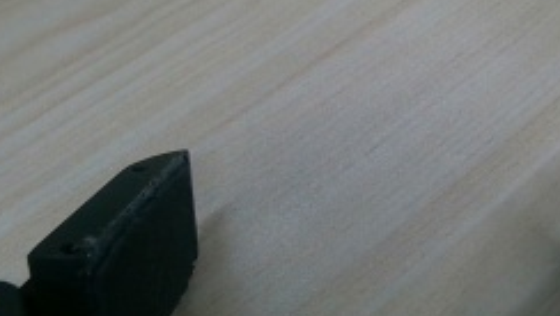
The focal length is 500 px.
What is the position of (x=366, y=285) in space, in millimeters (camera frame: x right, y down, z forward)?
(18, 26, 100)

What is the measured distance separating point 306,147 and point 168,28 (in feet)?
0.173

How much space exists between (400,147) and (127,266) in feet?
0.220

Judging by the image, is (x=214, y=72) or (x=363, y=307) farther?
(x=214, y=72)

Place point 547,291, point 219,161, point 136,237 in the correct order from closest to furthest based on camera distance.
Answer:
point 136,237
point 547,291
point 219,161

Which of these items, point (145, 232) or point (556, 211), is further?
point (556, 211)

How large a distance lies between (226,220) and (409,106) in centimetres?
5.1

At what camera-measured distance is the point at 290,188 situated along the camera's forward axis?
11.1cm

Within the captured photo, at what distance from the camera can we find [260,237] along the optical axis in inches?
4.20

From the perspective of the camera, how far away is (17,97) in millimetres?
131

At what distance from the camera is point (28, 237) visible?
0.370 ft

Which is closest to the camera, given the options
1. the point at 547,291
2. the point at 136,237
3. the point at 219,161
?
the point at 136,237

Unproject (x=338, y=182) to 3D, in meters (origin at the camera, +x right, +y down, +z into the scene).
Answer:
(0.013, 0.005, 0.111)

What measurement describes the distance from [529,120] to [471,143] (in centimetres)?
1.6

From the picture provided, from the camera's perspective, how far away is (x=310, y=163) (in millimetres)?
113

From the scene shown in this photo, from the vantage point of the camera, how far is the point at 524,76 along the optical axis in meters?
0.118

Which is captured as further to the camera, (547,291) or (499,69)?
(499,69)

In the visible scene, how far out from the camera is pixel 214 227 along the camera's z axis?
0.109m

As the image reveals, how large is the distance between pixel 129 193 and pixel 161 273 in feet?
0.044

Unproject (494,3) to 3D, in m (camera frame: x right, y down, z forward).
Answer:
(0.059, -0.043, 0.130)

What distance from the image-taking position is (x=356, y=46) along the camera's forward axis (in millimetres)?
127

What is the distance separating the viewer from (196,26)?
136 mm

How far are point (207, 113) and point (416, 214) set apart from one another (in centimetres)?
5.5
